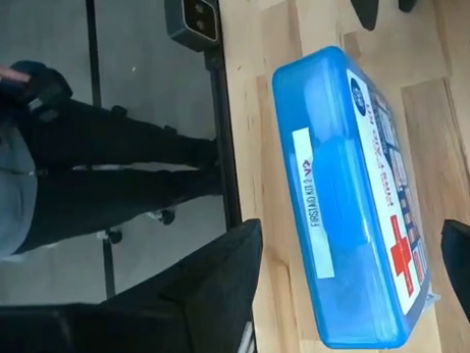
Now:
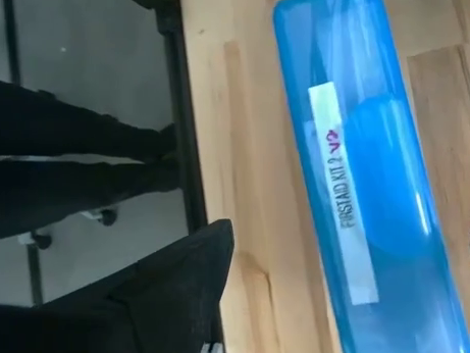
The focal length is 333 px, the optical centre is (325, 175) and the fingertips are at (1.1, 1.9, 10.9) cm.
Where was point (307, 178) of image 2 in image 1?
[291, 192]
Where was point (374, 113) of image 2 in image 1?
[333, 149]
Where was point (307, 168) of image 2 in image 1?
[291, 185]
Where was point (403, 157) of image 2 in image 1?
[352, 179]
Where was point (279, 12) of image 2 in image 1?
[277, 76]
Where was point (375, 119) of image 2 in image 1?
[334, 153]
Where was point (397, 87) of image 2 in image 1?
[350, 130]
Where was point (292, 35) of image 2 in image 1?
[283, 93]
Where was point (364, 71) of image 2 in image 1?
[329, 119]
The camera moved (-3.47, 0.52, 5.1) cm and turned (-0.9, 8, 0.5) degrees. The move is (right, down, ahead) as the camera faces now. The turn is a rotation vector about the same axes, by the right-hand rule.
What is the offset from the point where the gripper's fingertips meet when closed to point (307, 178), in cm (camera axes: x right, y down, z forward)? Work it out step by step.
Match in image 1: (291, 192)
Lens distortion: small
Corrected for the turn = (291, 192) rotated by (0.9, -8, -0.5) degrees = (243, 188)
Shift in x = 243 - 307 = -64 px
Pixels from centre = 243 - 325 = -82 px
Depth = (focal length * move right - pixels from centre * move ahead) / shift = (333 * (-3.47) - (-82) * 5.1) / (-64) = (-1155.51 - (-418.2)) / (-64) = -737.31 / (-64) = 11.5 cm
Right of the camera = (x - centre x) * depth / focal length = (307 - 325) * 11.5 / 333 = -0.6 cm
Down from the camera = (y - centre y) * depth / focal length = (178 - 175) * 11.5 / 333 = 0.1 cm
From the fingertips = (right, down, depth) - fingertips = (-0.6, 0.1, 11.5) - (1.1, 1.9, 10.9) = (-1.7, -1.8, 0.6) cm
Would closing now pinch that exact spot? maybe
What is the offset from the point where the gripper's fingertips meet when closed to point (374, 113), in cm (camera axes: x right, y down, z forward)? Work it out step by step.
Match in image 1: (333, 149)
Lens distortion: small
Corrected for the turn = (333, 149) rotated by (0.9, -8, -0.5) degrees = (286, 144)
Shift in x = 286 - 374 = -88 px
Pixels from centre = 286 - 325 = -39 px
Depth = (focal length * move right - pixels from centre * move ahead) / shift = (333 * (-3.47) - (-39) * 5.1) / (-88) = (-1155.51 - (-198.9)) / (-88) = -956.61 / (-88) = 10.9 cm
Right of the camera = (x - centre x) * depth / focal length = (374 - 325) * 10.9 / 333 = 1.6 cm
Down from the camera = (y - centre y) * depth / focal length = (113 - 175) * 10.9 / 333 = -2.0 cm
From the fingertips = (right, down, depth) - fingertips = (1.6, -2.0, 10.9) - (1.1, 1.9, 10.9) = (0.5, -3.9, 0.0) cm
Would closing now pinch that exact spot? no
